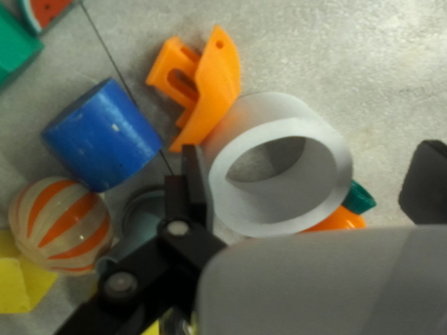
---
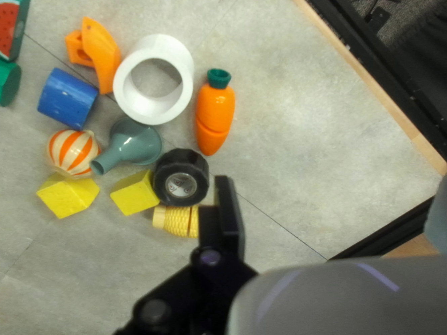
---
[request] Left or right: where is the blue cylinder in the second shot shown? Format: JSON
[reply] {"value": "left"}
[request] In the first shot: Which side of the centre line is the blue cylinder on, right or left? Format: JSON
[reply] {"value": "left"}
